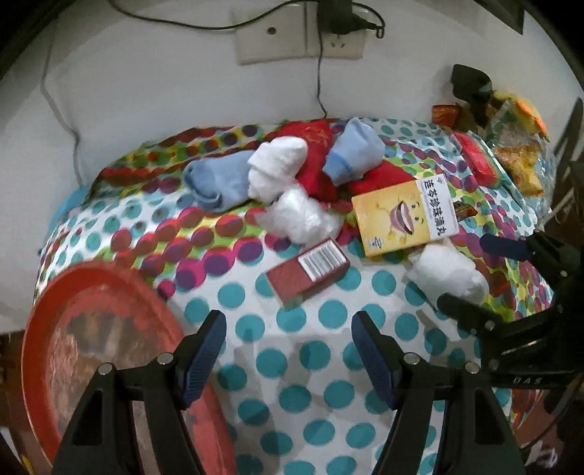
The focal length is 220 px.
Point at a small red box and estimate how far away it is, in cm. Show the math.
Position in the image: (309, 273)
Endpoints: (275, 292), (343, 253)
Span in the image = √((343 - 275)² + (292 - 253)²) = 78 px
Actual span ≈ 6.1 cm
Depth = focal length · actual span / span in the image = 220 · 6.1 / 78 = 17.2 cm
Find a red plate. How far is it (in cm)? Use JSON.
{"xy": [114, 300], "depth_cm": 18.5}
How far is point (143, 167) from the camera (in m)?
0.27
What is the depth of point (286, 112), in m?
0.28
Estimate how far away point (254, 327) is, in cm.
17.5
